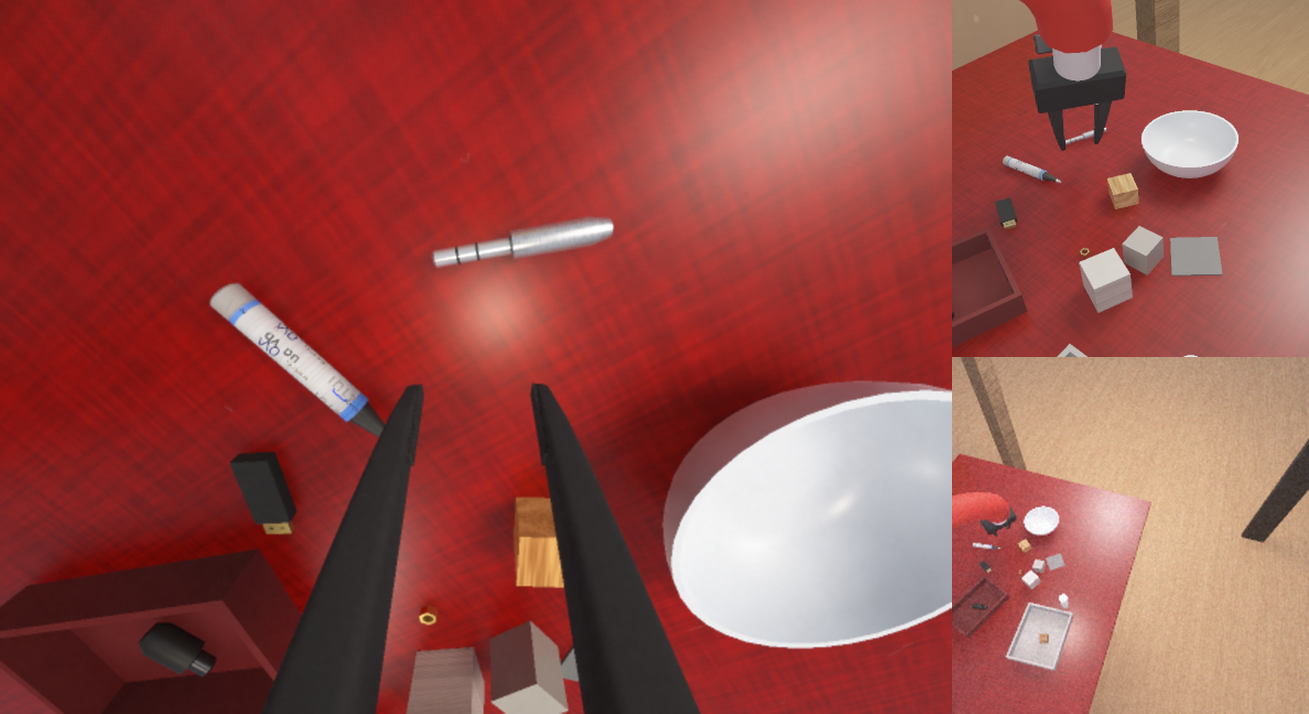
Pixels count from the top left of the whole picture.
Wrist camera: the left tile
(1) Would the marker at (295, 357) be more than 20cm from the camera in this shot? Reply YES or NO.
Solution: NO
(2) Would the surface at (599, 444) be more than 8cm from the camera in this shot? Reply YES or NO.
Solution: YES
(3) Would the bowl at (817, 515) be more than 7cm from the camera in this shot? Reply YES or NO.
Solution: YES
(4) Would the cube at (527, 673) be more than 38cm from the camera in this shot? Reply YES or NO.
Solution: NO
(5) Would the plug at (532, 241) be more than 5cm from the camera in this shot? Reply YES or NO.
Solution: YES
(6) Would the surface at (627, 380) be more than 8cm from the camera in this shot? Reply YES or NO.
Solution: YES
